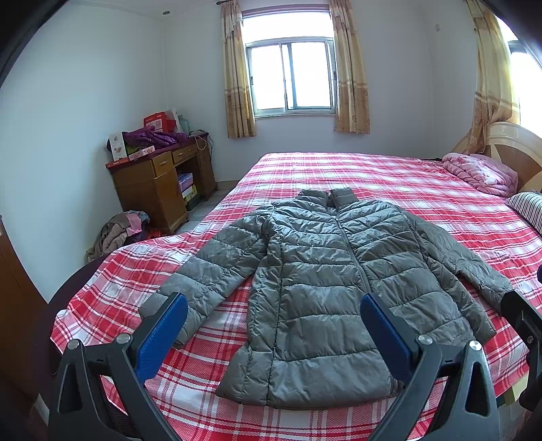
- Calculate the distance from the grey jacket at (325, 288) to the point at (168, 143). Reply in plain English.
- Roughly 1.786 m in a straight line.
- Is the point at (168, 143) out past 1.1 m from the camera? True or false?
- true
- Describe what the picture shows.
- A grey quilted jacket lies spread out on a bed with a red and white checked cover, with a brown wooden desk and a curtained window behind it and blue-tipped black gripper fingers in the foreground.
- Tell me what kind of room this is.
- a bedroom
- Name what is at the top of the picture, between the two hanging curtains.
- a window
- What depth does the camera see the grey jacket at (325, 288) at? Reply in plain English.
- The grey jacket at (325, 288) sits about 0.390 m away.
